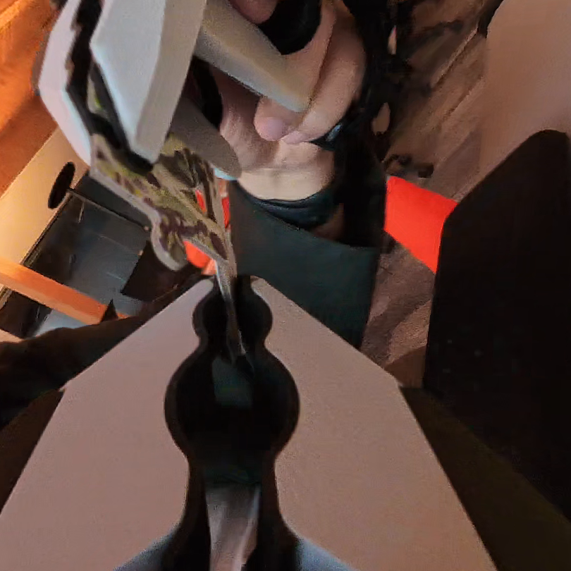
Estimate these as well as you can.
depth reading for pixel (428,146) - 289.8 cm.
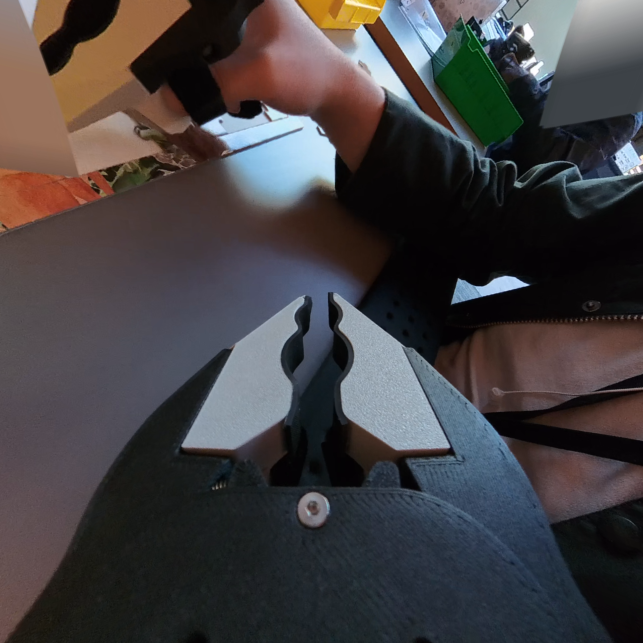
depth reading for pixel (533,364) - 26.7 cm.
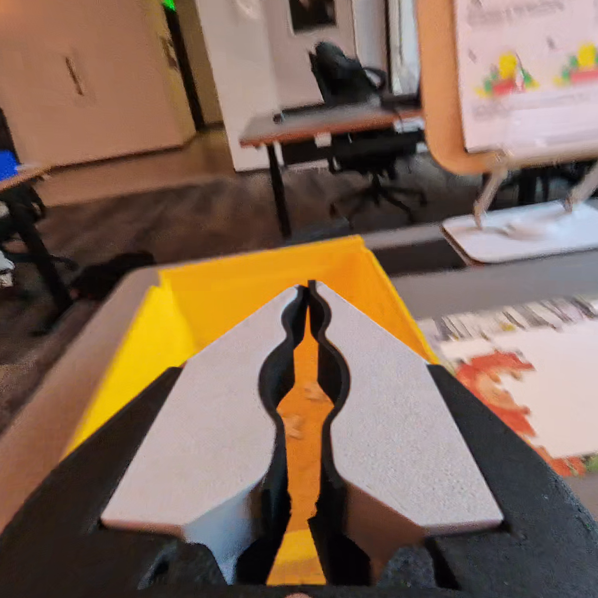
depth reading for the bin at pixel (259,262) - 44.2 cm.
